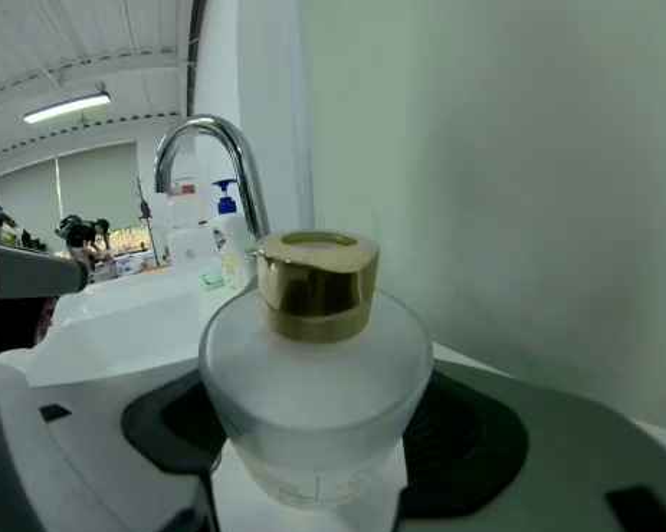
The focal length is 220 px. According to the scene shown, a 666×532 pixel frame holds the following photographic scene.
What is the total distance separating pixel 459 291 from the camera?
0.26 meters

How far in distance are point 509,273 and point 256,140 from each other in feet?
1.65

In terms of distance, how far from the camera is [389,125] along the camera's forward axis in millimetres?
284

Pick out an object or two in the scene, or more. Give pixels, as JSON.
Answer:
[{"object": "frosted glass bottle", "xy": [311, 380]}]

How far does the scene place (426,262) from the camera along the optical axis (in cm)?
29.1

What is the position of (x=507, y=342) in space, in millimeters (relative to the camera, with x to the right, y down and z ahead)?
(204, 92, 215)

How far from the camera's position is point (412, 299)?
12.67 inches

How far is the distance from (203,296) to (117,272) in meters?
3.52

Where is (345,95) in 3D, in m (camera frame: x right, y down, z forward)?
(0.029, -0.310, 0.331)

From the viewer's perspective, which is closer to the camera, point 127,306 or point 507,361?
point 507,361

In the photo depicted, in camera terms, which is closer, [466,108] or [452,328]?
[466,108]

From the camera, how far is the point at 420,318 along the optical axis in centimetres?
31.4

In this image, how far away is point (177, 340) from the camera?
40.7cm

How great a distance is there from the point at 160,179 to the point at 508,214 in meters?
0.40

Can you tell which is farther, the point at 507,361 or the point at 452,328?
the point at 452,328

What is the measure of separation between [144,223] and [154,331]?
387.2cm

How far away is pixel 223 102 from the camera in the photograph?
0.49m

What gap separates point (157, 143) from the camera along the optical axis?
9.054 ft
